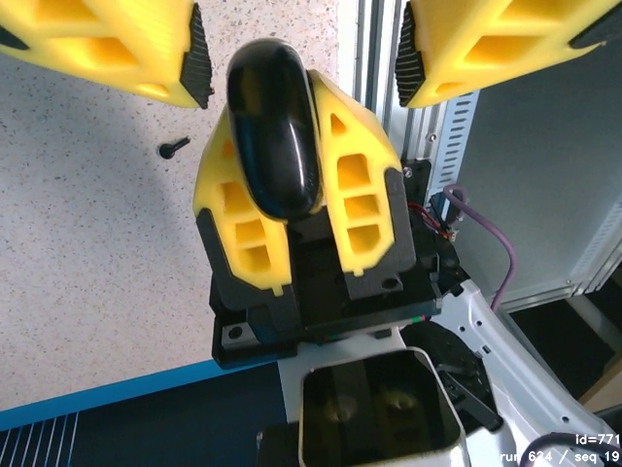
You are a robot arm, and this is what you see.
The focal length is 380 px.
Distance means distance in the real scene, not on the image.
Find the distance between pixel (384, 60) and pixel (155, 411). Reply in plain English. A straight line from pixel (384, 60) to pixel (155, 411) would be 67.3 centimeters long.
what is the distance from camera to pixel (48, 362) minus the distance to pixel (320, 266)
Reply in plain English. Pixel (48, 362) is farther from the camera than pixel (320, 266) by 39.5 centimeters.
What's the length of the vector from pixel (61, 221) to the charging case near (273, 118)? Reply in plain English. In the real scene, pixel (61, 221) and the charging case near (273, 118) are separated by 41.7 centimeters, point to point.
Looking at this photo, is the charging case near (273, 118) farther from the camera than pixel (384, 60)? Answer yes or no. no
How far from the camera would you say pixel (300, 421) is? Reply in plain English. In camera coordinates, pixel (300, 421) has a depth of 11.3 centimeters.
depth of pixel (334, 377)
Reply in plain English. The distance between the lens and pixel (334, 377) is 12.8 centimeters.
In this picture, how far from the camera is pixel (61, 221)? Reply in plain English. The camera's distance to pixel (61, 221) comes out to 41.2 centimeters.
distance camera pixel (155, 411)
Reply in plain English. Pixel (155, 411) sits 67.4 centimeters from the camera.
